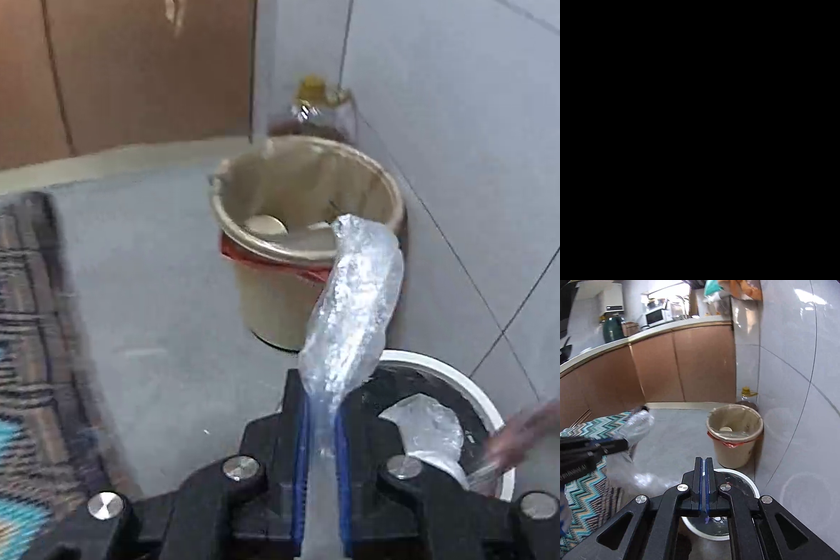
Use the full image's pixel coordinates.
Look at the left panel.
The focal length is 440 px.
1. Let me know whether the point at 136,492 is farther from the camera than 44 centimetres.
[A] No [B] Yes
[A]
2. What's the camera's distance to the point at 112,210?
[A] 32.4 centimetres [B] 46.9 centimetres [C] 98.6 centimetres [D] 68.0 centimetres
[C]
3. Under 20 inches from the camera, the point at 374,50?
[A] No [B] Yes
[A]
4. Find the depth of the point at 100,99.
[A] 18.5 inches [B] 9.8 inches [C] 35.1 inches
[C]
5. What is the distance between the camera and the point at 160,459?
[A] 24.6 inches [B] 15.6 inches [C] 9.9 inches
[A]
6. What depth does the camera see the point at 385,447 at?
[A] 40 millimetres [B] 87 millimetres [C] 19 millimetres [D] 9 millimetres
[B]
